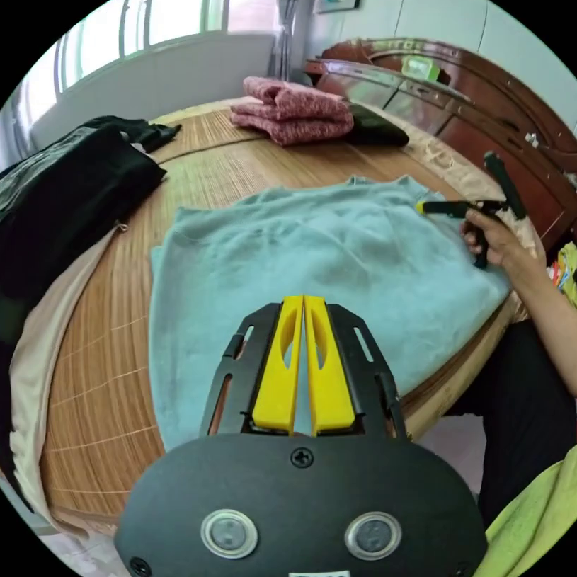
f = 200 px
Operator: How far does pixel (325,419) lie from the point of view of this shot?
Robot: Maybe 0.058 metres.
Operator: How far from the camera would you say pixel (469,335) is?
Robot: Close to 0.189 metres.
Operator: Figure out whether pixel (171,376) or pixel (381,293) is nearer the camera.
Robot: Pixel (171,376).
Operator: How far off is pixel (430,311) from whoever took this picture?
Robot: Depth: 0.197 metres.
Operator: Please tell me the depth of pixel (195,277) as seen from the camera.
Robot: Its depth is about 0.232 metres.
